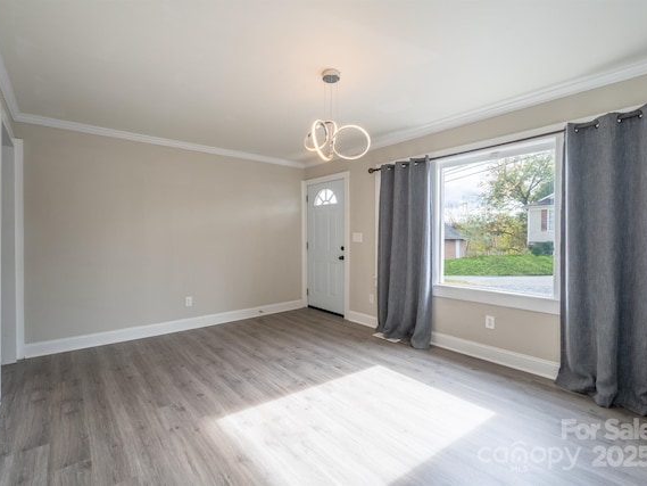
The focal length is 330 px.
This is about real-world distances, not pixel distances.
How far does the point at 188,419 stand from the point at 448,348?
2.66 meters

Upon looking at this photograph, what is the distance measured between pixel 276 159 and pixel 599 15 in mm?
3957

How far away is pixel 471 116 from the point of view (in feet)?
11.0

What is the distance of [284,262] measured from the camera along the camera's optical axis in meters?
5.30

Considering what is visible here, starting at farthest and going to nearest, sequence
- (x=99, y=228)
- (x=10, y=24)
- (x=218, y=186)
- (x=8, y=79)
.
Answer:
(x=218, y=186) > (x=99, y=228) > (x=8, y=79) > (x=10, y=24)

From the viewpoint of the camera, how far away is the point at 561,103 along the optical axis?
2839mm

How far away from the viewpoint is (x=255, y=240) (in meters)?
4.96

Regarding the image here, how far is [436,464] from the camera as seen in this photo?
1.84 metres

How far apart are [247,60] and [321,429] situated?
2537 mm

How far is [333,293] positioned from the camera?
508 cm

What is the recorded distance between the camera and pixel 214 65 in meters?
2.35

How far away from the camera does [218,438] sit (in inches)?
80.1

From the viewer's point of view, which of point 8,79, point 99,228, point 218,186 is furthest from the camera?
point 218,186

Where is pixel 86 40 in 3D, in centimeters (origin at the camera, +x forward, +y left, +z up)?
(202, 147, 126)

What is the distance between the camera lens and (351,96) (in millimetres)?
2904

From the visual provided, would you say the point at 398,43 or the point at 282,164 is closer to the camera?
the point at 398,43

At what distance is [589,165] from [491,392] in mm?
1924

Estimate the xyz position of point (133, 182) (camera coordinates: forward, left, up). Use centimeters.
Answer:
(388, 226, 72)

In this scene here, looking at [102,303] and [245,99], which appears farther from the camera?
[102,303]

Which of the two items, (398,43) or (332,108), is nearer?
(398,43)

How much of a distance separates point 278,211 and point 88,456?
3.83 metres

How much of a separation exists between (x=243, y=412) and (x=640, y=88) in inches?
146

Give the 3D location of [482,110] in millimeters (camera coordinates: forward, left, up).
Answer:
(3252, -1537, 1277)
